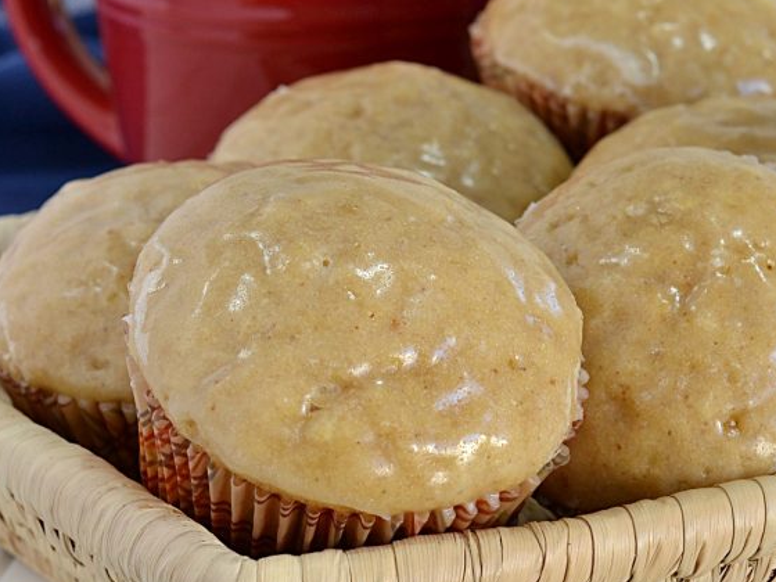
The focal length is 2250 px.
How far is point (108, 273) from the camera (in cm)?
40.0
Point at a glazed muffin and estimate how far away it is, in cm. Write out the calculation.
Position in the image: (345, 358)
Edges: (129, 341), (578, 374)
Span in the image = √((578 − 129)² + (374 − 341)²) = 450 px
Physical span ≈ 7.0 cm
Depth = focal length × physical span / span in the image = 2250 × 7.0 / 450 = 35.0 cm
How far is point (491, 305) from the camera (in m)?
0.353
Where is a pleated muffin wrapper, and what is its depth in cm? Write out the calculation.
Position in the image: (283, 513)
Edges: (142, 475), (512, 517)
Span in the image = √((512 − 142)² + (517 − 475)²) = 372 px
Physical span ≈ 5.8 cm
Depth = focal length × physical span / span in the image = 2250 × 5.8 / 372 = 35.1 cm
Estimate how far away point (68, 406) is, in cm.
39.9
